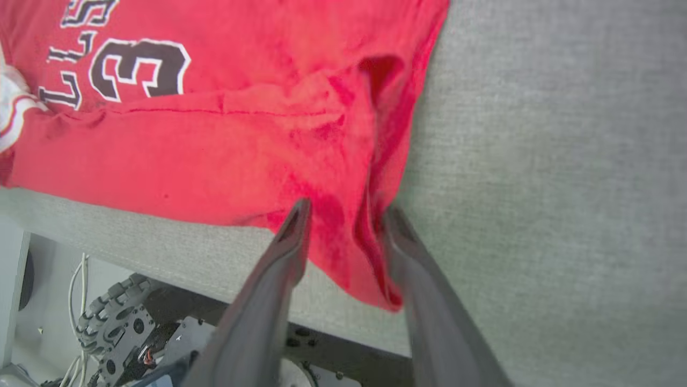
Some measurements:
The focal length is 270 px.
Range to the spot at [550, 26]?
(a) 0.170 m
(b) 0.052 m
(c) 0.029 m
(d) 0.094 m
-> d
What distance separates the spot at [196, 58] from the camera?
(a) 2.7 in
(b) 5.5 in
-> b
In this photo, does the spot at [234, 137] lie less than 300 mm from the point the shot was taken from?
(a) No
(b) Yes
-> b
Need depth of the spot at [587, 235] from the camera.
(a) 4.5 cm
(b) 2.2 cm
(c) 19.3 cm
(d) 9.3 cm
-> d
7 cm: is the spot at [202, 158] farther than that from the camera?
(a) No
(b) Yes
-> b
